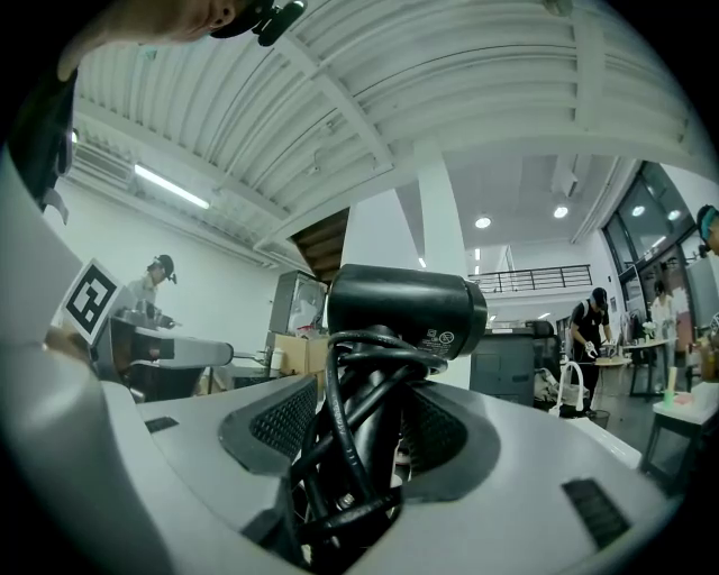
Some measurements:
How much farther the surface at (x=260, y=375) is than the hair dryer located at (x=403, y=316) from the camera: 3.0 feet.
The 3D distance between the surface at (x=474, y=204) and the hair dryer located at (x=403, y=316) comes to 18.8 feet.
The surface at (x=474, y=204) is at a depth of 13.4 feet.
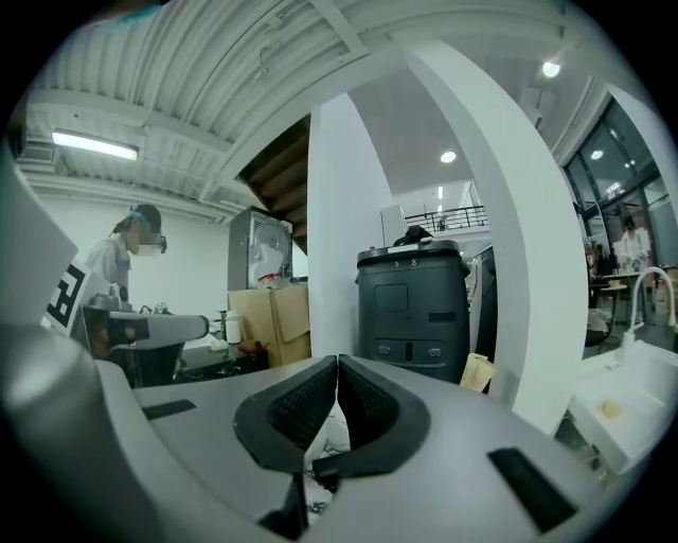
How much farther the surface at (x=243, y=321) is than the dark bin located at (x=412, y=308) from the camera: 0.6 feet.
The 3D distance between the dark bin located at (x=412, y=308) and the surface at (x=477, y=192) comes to 21.9 feet.
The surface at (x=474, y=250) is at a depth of 15.4 feet.
